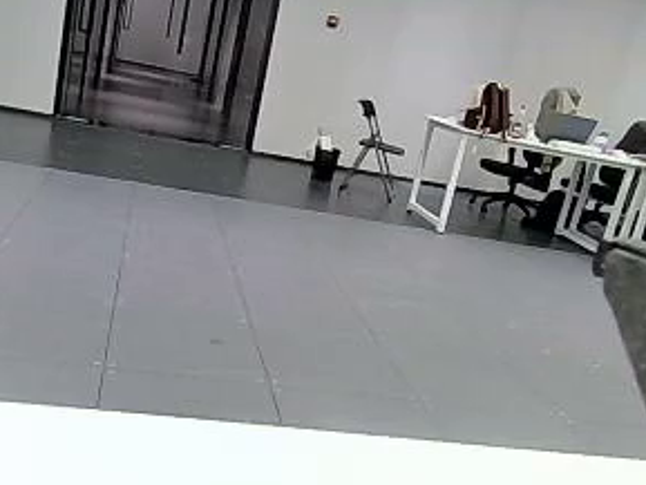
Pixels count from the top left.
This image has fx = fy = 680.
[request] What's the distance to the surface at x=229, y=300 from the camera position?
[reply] about 2.2 m
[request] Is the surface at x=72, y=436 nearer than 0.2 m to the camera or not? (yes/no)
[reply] no
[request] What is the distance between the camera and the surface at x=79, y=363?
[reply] about 1.6 m
